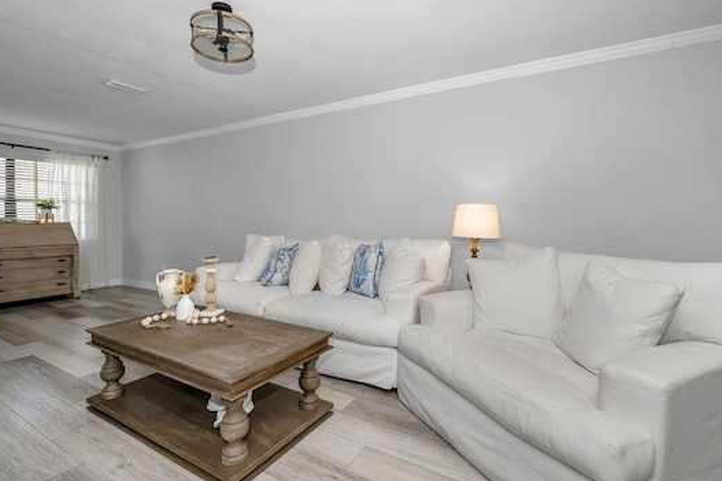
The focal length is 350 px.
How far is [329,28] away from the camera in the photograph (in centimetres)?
226

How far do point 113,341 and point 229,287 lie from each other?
1.26 m

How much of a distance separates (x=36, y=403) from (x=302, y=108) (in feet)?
10.8

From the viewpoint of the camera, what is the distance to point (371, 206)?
358cm

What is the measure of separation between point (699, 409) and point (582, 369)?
43cm

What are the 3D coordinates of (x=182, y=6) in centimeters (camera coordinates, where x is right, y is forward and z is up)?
(-104, 203, 136)

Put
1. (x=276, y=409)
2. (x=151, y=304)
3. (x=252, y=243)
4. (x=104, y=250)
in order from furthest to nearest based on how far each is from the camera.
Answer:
(x=104, y=250) → (x=151, y=304) → (x=252, y=243) → (x=276, y=409)

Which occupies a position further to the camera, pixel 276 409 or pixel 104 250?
pixel 104 250

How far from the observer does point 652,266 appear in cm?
166

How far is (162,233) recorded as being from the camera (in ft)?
17.4

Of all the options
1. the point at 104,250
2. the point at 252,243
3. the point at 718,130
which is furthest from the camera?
the point at 104,250

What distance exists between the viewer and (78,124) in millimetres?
4437

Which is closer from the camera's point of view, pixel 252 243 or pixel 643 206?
pixel 643 206

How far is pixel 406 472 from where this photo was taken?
152 cm

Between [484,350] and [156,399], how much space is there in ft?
5.96

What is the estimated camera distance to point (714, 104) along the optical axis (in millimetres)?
2283

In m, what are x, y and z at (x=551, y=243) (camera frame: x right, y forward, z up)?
(1.48, 2.77, -0.02)

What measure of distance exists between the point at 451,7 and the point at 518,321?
71.9 inches

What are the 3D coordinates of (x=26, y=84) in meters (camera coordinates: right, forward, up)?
(-3.04, 3.14, 1.42)

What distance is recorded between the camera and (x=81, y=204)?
527 centimetres

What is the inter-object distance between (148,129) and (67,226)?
1.81 metres

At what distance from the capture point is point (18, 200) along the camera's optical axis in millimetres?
4746

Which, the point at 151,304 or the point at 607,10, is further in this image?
the point at 151,304
